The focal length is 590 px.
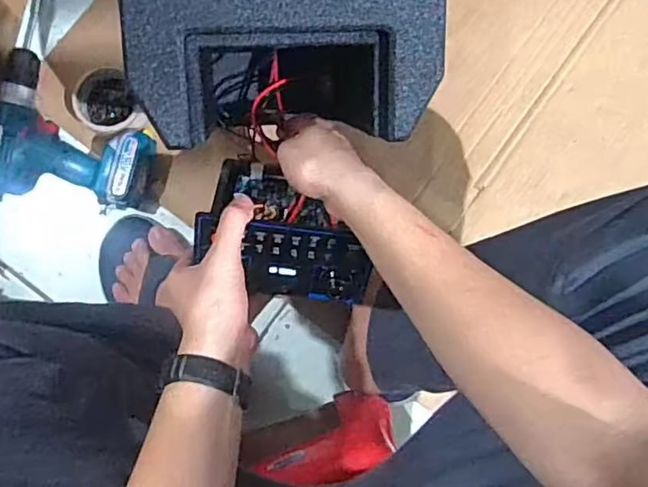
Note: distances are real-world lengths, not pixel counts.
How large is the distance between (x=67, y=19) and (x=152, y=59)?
44.6 centimetres

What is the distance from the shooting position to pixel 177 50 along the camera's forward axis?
1.401 ft

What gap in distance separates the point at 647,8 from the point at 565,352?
2.386ft

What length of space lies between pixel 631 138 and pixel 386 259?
614mm

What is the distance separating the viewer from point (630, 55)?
84.8 centimetres

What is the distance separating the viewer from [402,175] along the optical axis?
2.667 ft

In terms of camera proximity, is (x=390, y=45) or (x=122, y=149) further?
(x=122, y=149)

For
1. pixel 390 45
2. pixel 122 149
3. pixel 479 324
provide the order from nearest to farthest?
1. pixel 479 324
2. pixel 390 45
3. pixel 122 149

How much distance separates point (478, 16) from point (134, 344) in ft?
2.095

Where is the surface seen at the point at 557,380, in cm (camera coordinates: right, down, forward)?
(12.7, 7.3, 33.7)

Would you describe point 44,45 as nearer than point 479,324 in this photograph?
No

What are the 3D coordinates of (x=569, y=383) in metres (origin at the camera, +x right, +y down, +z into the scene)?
(0.132, 0.074, 0.334)

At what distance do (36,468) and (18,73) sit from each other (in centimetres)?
56.8

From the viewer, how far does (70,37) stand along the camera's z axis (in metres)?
0.773

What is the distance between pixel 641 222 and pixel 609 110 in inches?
18.73

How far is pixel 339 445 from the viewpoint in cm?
63.0

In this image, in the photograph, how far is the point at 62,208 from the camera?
2.529 feet

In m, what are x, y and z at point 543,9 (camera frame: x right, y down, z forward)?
(0.311, -0.338, 0.835)

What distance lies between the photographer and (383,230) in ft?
1.373

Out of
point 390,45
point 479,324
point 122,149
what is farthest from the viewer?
point 122,149

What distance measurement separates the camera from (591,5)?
84.9 cm

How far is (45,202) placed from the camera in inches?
30.24
